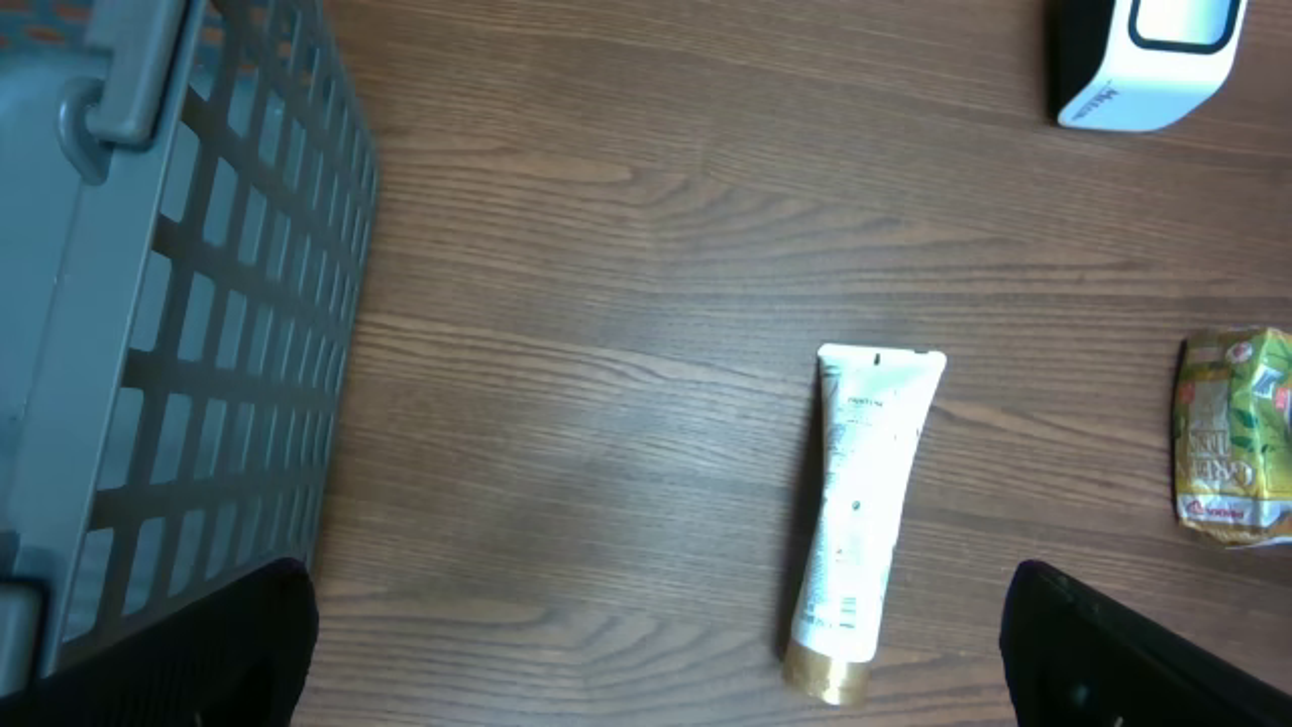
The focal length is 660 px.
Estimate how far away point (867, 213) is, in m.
0.449
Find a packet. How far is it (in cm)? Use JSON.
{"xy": [1232, 423], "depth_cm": 41.6}
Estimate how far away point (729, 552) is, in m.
0.413
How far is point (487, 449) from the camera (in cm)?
40.4
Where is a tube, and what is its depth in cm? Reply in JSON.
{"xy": [877, 380], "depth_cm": 40.0}
